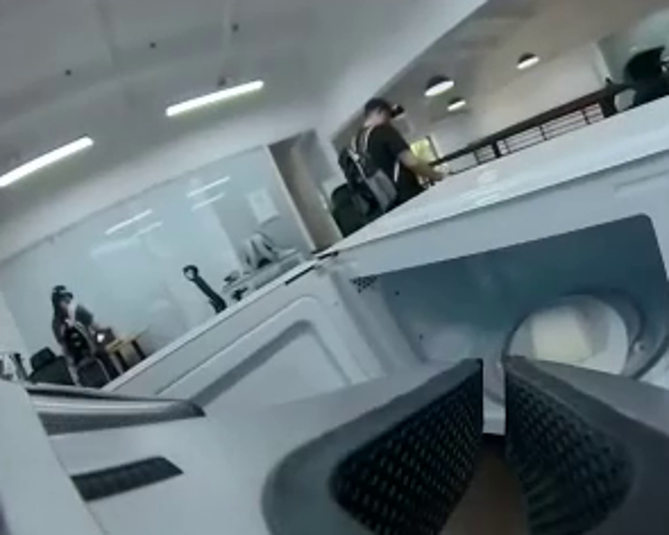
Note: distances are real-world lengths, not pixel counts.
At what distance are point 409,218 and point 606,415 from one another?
0.808 feet

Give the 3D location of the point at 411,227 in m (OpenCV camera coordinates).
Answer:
(0.056, -0.029, 0.253)

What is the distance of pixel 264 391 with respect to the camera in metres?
0.32

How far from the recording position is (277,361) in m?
0.33

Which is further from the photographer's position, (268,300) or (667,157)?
(268,300)

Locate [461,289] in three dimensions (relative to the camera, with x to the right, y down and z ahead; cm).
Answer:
(17.4, 3.5, 47.0)

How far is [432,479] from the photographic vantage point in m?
0.08

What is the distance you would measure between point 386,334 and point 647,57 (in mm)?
1528

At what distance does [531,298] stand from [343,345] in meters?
0.28

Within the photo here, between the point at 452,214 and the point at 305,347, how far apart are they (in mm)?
197

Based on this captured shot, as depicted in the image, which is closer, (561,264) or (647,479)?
(647,479)

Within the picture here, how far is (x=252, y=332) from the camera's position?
0.32 metres

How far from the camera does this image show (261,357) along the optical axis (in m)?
0.32

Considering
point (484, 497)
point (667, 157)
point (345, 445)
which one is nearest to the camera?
point (345, 445)

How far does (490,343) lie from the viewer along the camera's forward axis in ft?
1.34

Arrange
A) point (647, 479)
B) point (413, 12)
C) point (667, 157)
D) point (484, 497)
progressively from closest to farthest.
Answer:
point (647, 479), point (667, 157), point (484, 497), point (413, 12)

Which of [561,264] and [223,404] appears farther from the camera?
[561,264]

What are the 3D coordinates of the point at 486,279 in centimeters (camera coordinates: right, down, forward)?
(22.1, 2.5, 48.6)

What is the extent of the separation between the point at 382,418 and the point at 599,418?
4.7 centimetres

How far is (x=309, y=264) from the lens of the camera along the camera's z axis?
0.35 meters

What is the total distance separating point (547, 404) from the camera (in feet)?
0.23

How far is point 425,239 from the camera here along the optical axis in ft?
0.81

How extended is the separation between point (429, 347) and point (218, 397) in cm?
22.9
